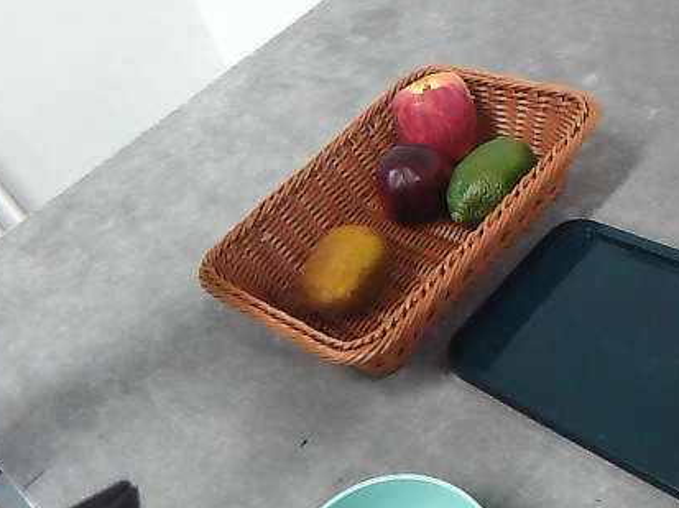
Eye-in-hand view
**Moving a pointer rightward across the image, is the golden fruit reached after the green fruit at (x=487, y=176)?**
no

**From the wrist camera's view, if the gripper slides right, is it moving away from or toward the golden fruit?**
away from

